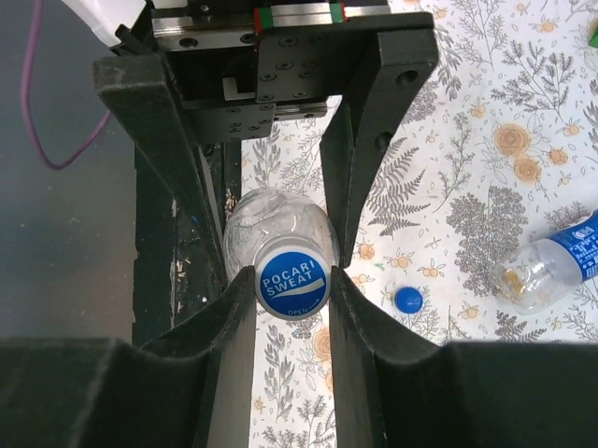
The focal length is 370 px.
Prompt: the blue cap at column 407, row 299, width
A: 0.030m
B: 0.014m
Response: A

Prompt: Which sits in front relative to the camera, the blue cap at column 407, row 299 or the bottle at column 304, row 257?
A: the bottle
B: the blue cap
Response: A

